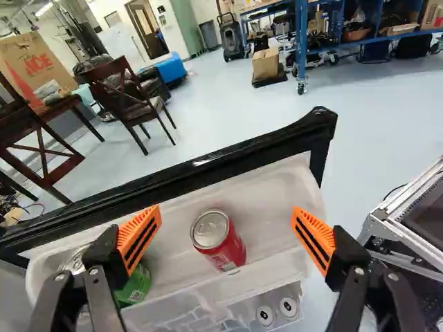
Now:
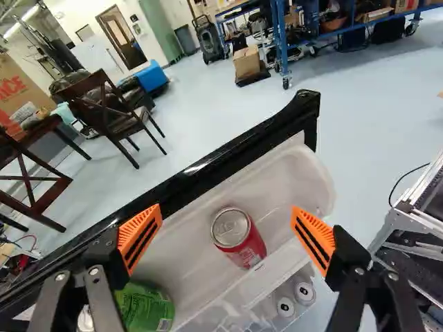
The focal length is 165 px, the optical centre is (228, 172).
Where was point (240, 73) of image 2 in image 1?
[257, 74]
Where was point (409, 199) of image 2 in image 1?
[386, 208]
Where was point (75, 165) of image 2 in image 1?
[89, 145]
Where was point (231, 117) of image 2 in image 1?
[242, 117]
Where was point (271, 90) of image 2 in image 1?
[286, 94]
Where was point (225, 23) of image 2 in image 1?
[250, 22]
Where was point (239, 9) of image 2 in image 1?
[265, 10]
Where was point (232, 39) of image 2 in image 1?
[254, 39]
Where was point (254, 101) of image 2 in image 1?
[267, 103]
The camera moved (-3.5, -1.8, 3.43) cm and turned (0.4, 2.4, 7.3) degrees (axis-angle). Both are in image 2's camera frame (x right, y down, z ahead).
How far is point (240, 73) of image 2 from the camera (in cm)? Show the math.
Same point in image 1: (257, 74)
Lens distortion: small
With the camera's turn undone = (257, 74) rotated by (-0.4, -2.4, -7.3) degrees = (237, 74)
Shift in x = 237 - 240 = -3 px, too small to triangulate
Depth ≈ 264.1 cm
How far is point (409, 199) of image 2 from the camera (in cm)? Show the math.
Same point in image 1: (386, 208)
Lens distortion: too large to triangulate
Depth ≈ 31.7 cm
